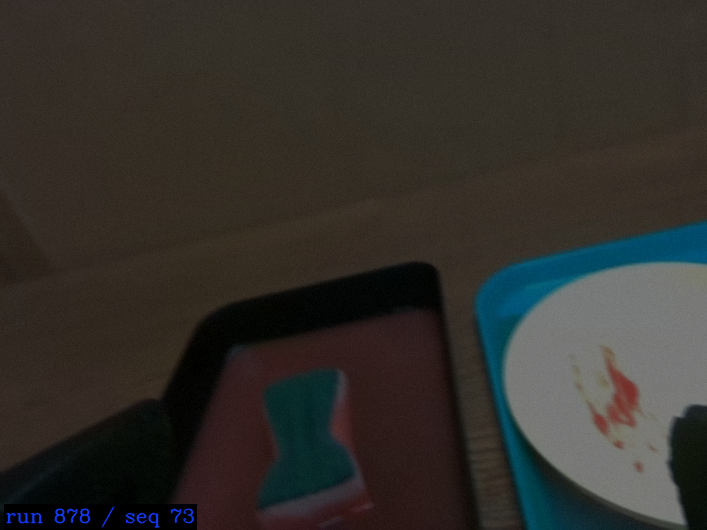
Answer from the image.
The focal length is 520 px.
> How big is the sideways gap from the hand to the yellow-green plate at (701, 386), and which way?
Right by 6.1 inches
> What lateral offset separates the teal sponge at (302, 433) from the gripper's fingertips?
Left by 2.7 inches
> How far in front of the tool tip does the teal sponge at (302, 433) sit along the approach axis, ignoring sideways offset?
5.7 inches
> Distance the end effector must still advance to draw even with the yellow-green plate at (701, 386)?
5.9 inches
